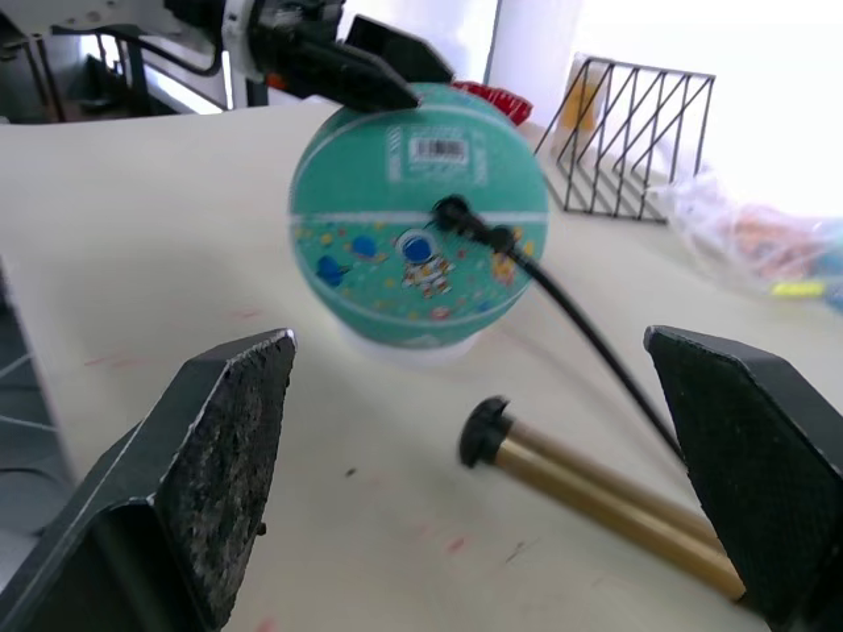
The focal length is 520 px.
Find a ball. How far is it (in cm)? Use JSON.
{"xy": [408, 283], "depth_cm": 28.7}
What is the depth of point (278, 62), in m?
0.264
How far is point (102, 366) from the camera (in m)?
0.327
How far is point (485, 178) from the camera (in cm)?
27.9
